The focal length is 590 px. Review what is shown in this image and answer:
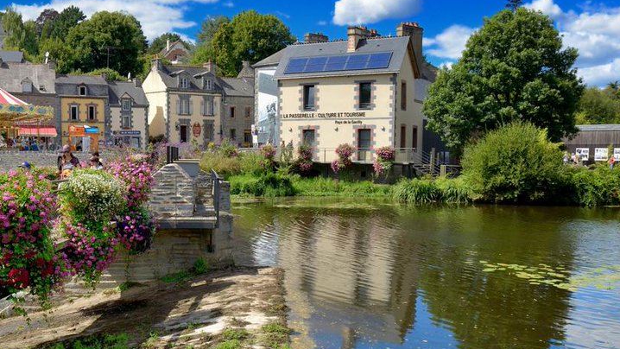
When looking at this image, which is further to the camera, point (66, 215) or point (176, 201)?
point (176, 201)

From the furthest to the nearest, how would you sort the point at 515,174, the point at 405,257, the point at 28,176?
the point at 515,174
the point at 405,257
the point at 28,176

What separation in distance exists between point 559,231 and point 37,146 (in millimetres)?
23838

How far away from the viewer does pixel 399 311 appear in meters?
11.6

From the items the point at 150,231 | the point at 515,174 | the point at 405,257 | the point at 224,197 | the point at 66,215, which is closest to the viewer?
the point at 66,215

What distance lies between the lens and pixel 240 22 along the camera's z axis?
194 feet

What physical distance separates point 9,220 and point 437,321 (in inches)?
297

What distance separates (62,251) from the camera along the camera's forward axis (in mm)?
8958

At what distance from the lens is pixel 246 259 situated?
1559 cm

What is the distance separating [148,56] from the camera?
69239mm

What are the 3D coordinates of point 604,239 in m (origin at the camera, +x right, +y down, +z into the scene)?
(9.55, 2.11, 20.67)

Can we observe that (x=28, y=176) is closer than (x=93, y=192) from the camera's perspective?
Yes

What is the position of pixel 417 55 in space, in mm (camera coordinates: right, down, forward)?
(7011, -7882, 39780)

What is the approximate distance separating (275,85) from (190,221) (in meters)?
28.9

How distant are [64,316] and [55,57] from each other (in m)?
57.2

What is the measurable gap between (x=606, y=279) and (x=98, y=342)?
38.9 ft

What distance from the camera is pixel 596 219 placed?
25436mm

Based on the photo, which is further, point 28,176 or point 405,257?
point 405,257

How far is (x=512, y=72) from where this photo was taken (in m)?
31.5

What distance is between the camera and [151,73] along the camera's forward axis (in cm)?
4880

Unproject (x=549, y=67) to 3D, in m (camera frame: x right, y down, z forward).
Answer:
(12.56, -5.68, 32.69)

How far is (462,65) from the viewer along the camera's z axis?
109 ft

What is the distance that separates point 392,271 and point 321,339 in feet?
19.4
